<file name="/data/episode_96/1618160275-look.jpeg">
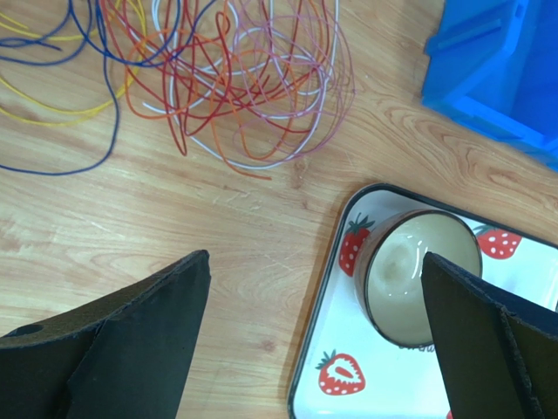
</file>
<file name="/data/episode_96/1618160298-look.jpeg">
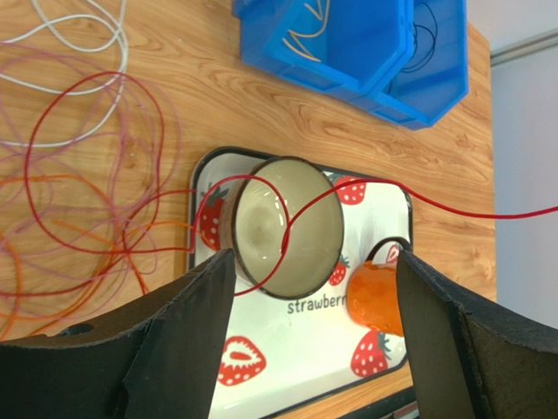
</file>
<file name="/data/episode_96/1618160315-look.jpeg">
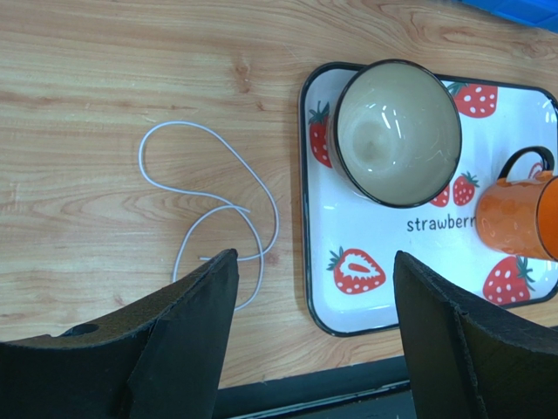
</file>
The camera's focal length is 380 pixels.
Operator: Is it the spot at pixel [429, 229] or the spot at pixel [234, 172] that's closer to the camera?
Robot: It looks like the spot at pixel [234, 172] is nearer.
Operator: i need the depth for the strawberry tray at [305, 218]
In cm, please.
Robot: 35.5 centimeters, roughly.
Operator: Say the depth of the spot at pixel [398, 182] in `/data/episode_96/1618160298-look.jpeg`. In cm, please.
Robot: 53.9 centimeters or so.
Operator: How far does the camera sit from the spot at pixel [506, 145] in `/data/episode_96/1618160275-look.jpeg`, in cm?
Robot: I'd say 42.4 centimeters.
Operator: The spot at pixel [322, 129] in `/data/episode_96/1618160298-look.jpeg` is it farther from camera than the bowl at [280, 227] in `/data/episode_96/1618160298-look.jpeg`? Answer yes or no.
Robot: yes
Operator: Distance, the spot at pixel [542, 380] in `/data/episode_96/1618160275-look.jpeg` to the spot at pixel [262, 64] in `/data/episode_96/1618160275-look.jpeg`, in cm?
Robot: 31.9 centimeters or so.
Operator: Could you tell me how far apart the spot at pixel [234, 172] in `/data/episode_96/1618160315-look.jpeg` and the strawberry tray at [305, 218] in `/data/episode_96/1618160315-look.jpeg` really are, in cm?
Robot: Estimated: 7.8 centimeters.
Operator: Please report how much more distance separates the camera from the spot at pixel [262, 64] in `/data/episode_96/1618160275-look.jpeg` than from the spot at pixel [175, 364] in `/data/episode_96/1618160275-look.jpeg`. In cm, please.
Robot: The spot at pixel [262, 64] in `/data/episode_96/1618160275-look.jpeg` is farther by 21.8 centimeters.
